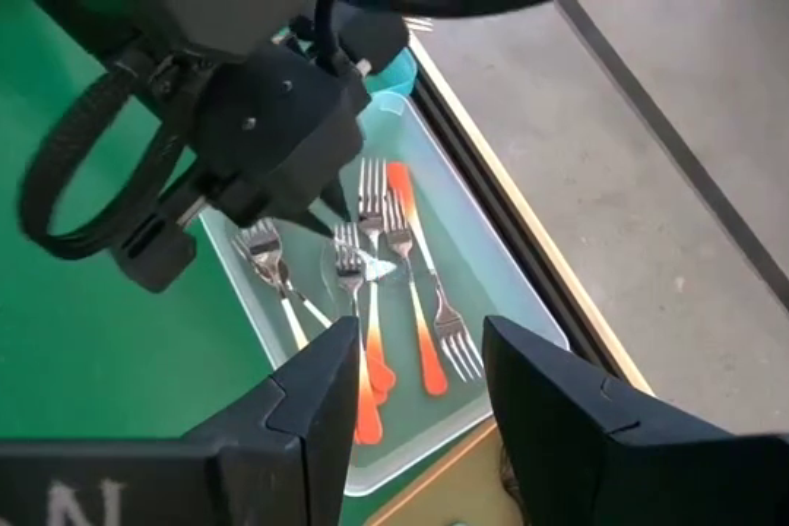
### Across the image, toward the handle seen at (x=434, y=373), which way does the silver fork seen at (x=259, y=247) need to go? Left or right?
[A] left
[B] right
B

### To put the handle seen at (x=434, y=373) at the silver fork seen at (x=259, y=247), which way in the frame must it move? Pick up or down.
[A] up
[B] down
A

### If we drive the gripper forward 20 in, do the fingertips go past the point where they'd be even with the handle seen at (x=434, y=373)?
[A] Yes
[B] No
A

